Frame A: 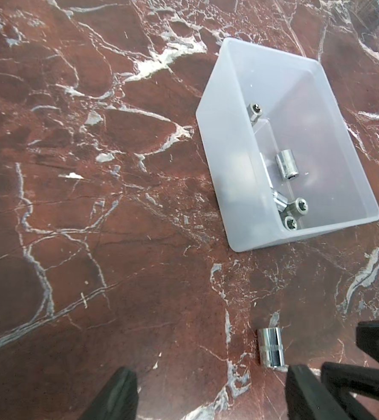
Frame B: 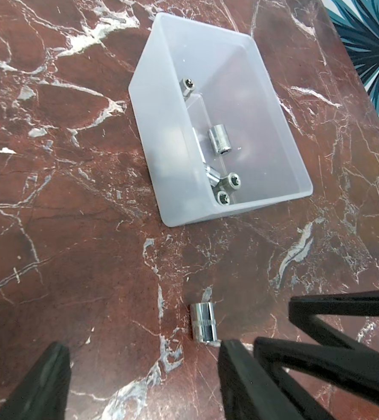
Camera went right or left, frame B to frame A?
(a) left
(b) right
(a)
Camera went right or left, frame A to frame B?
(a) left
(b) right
(b)
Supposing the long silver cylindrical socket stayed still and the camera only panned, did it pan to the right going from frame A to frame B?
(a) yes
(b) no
(a)
